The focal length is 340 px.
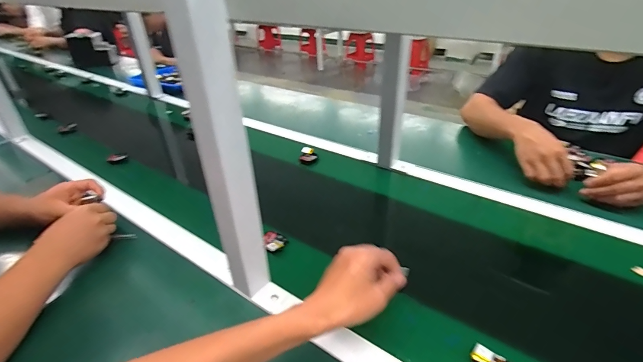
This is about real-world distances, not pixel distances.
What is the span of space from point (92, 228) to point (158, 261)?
0.436 feet

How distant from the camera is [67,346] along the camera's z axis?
1.758 ft

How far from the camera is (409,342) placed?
42.1 cm

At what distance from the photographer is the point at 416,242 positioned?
86.3cm

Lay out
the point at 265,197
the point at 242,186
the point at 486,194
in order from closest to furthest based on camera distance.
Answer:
1. the point at 242,186
2. the point at 486,194
3. the point at 265,197

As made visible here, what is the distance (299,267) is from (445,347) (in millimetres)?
253

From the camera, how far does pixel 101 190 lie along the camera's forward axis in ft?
2.088

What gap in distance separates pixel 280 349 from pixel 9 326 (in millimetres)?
340

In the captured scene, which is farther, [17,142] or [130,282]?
[17,142]

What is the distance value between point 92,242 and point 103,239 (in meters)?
0.030

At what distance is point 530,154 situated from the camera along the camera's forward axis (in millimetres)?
689

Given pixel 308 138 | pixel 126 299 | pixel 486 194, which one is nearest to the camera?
pixel 126 299

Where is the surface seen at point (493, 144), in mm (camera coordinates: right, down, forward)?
(418, -88, 835)

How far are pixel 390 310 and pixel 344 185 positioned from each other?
16.58 inches

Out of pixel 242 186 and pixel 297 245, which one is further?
pixel 297 245

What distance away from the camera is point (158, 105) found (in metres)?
1.224

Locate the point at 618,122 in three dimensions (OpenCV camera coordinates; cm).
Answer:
(71.9, -14.2, 83.3)

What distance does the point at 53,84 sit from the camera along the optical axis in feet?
4.902

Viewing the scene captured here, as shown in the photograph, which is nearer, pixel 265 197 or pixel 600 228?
pixel 600 228

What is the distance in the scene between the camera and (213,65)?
32.9 centimetres

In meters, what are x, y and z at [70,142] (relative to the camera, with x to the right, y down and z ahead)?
(-0.702, -0.108, 0.963)

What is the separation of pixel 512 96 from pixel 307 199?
64.0 centimetres

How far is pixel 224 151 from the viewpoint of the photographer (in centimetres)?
37.0
